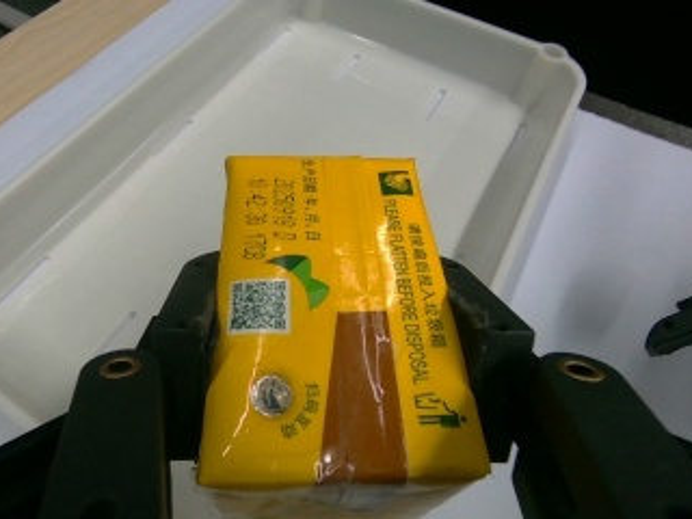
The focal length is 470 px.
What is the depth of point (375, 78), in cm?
30.7
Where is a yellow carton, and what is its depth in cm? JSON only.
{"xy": [340, 407], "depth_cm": 7.2}
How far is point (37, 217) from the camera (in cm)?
22.8
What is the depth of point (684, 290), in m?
0.238
